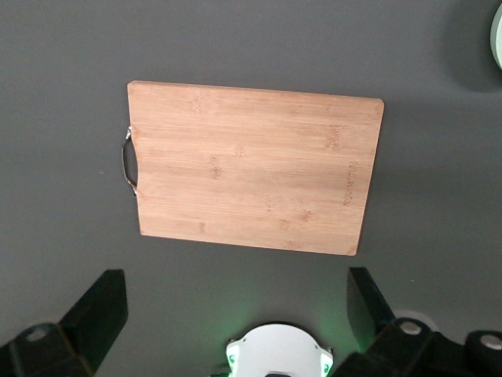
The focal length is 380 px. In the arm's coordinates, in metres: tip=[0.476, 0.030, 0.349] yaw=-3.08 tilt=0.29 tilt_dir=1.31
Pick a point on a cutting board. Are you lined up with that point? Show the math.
Cutting board: pixel (266, 169)
Going straight down, the gripper lands at: (278, 101)
Offset right in the image ≈ -0.017 m
Offset up in the image ≈ -0.095 m
Image right, in the arm's axes = (cos(yaw), sin(yaw)) = (cos(-3.08), sin(-3.08)) = (-0.998, -0.062)
Image up, in the arm's axes = (-sin(yaw), cos(yaw)) = (0.062, -0.998)
Move = offset right × image right + offset up × image up = -0.017 × (-0.998, -0.062) + (-0.095) × (0.062, -0.998) = (0.011, 0.096) m
Target = tip + move = (0.476, 0.030) + (0.011, 0.096) = (0.487, 0.126) m
Distance to move = √(0.011² + 0.096²) = 0.097 m
Lined up (within 0.02 m)? 0.097 ≥ 0.02, so no
